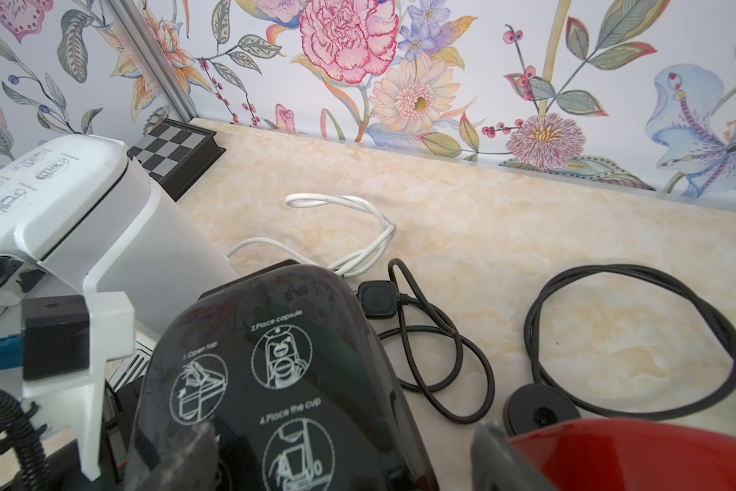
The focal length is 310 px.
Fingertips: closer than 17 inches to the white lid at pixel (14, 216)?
yes
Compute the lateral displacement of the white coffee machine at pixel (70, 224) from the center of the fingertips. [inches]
7.2 to the left
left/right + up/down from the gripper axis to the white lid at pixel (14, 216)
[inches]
8.1 to the left, then 1.1 up
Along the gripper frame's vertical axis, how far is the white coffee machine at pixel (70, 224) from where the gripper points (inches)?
0.8 up
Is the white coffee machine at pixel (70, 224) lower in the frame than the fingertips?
no
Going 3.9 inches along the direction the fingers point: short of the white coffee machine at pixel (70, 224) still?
yes
